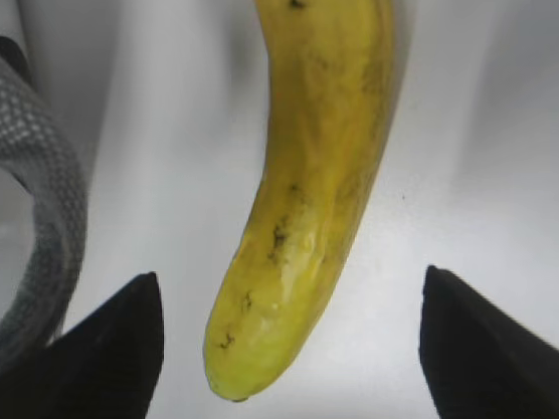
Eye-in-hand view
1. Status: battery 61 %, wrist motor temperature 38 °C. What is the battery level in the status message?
The battery level is 61 %.
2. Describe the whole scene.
A yellow banana with dark specks lies on a plain, pale surface, with its upper end cut off by the top of the picture. A curved grey object with a textured look is at the left edge, and two dark gripper fingertips reach in from the bottom.
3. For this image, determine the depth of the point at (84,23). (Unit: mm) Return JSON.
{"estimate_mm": 202}
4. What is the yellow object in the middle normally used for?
It is a fruit, or a lookalike of one, and the real fruit is normally eaten as food.
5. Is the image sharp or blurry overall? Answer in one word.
Blurry
